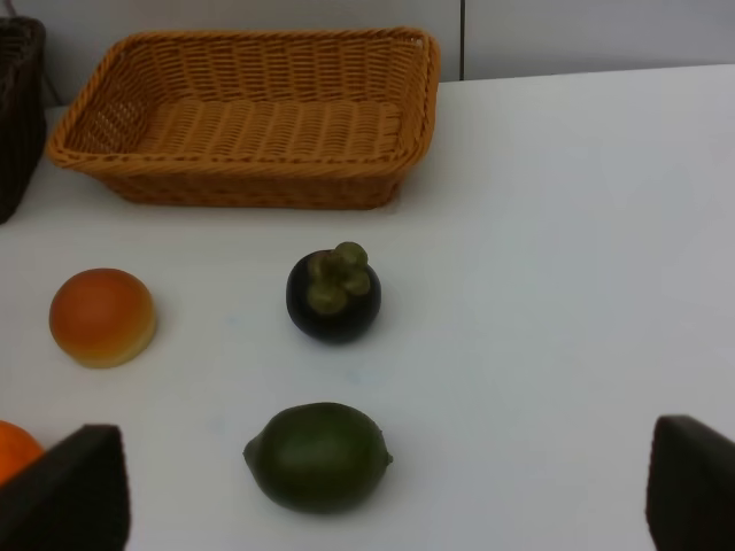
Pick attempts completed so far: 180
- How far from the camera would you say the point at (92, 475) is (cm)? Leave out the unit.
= 10.6
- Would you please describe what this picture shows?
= The picture shows a wicker basket on a pale table with a dark mangosteen, a dark green lemon-shaped fruit, a round bun-like item and part of an orange object, with dark gripper tips at the lower edges.
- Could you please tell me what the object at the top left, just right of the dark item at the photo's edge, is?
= It is a rectangular wicker basket.
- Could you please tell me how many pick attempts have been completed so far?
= So far, 180 pick attempts have been completed.
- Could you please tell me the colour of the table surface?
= White
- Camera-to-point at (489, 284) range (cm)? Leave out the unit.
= 49.7
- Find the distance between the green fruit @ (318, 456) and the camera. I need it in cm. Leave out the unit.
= 36.1
